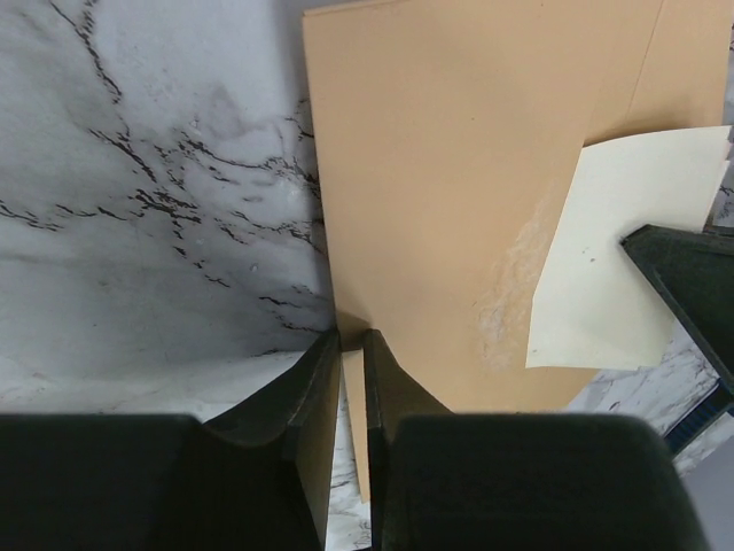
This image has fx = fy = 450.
The distance between the lens and the spot at 446,187 is 5.1 in.
As far as I can tell, the spot at 601,107 is 5.3 in from the camera.
Comparing how far the spot at 632,176 and the spot at 9,382 are from the camera, the farther is the spot at 632,176.
